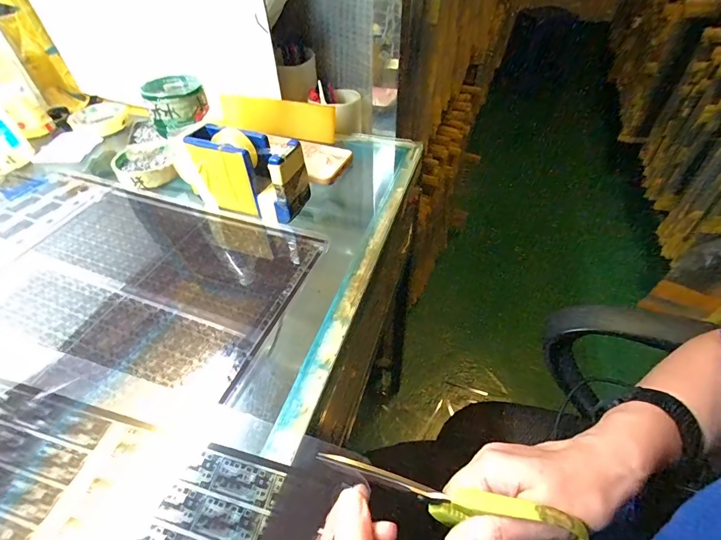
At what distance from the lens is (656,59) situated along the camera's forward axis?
1245 millimetres

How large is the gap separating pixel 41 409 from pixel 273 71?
1.537ft

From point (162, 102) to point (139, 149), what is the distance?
0.152 metres

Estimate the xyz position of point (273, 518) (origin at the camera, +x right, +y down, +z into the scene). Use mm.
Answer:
(-51, 146, 215)

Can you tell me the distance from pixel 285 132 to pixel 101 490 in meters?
0.469

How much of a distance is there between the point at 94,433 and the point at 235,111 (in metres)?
0.460

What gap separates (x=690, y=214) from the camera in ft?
3.779

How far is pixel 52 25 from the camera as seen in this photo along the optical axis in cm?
59.4

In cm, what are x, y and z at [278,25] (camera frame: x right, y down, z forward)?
(-12.2, -36.4, 54.4)

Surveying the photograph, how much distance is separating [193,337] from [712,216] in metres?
1.342

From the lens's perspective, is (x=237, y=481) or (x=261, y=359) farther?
(x=261, y=359)

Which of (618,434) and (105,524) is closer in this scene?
(105,524)

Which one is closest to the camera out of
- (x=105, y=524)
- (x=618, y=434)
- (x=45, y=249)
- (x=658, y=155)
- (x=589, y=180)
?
(x=105, y=524)

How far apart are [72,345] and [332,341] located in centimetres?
21.4

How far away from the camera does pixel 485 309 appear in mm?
1305

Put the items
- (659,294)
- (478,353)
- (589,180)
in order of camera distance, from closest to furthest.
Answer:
1. (659,294)
2. (478,353)
3. (589,180)

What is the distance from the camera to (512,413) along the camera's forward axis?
0.545 metres

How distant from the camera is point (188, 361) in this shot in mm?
288

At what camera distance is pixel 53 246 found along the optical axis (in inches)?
15.44

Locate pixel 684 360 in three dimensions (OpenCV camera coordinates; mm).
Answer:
(277, 77, 312)

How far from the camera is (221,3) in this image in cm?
49.8

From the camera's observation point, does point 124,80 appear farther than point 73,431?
Yes

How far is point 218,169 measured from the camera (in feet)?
1.270
